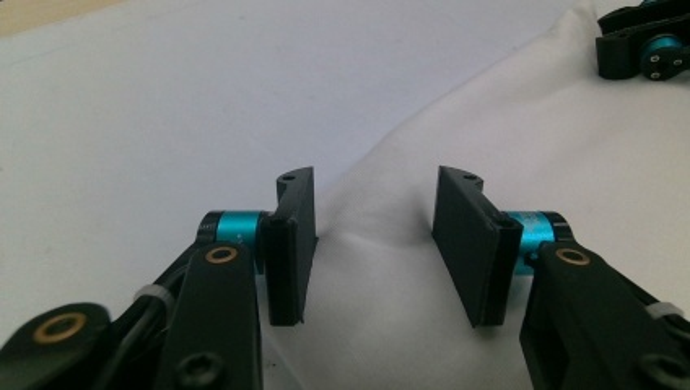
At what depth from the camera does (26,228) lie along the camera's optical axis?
125mm

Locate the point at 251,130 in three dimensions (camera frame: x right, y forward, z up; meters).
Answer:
(-0.041, 0.153, 0.028)

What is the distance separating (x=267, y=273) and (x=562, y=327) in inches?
2.36

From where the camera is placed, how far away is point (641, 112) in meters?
0.178

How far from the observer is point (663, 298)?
12.4 cm

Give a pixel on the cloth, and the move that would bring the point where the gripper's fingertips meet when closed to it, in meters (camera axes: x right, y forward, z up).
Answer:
[528, 138], offset (0.074, 0.050, 0.028)

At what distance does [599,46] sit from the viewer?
18.1 centimetres

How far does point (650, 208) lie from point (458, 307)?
0.098m

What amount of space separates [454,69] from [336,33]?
6.8cm

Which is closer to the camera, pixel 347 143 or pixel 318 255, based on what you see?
pixel 318 255

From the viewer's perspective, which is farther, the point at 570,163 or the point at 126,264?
the point at 570,163

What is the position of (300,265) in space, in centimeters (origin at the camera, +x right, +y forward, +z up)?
(-1.1, 8.5, -1.7)

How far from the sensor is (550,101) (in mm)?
177

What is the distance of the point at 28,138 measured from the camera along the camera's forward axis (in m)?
0.143

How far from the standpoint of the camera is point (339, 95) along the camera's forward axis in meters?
0.169

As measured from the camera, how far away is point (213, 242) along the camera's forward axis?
0.267 ft

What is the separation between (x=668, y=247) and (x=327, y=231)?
0.131 meters
